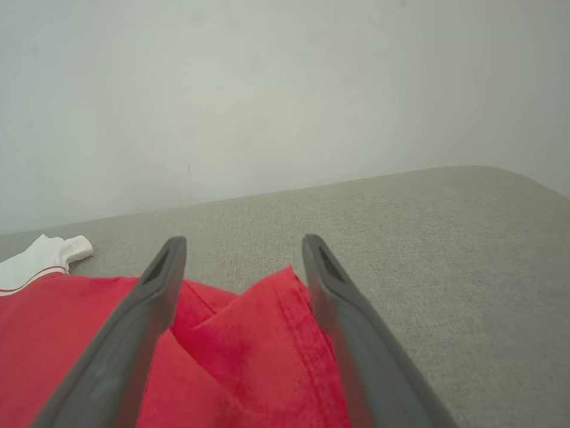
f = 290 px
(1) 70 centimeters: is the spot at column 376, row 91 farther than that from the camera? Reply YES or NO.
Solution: NO
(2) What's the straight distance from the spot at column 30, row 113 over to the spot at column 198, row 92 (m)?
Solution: ~0.305 meters
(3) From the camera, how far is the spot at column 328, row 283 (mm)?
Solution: ~86 millimeters
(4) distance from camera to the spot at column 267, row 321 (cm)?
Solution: ~18.6 centimeters
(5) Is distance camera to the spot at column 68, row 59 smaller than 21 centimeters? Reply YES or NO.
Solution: NO
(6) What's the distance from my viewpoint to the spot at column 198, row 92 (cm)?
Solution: ~47.9 centimeters
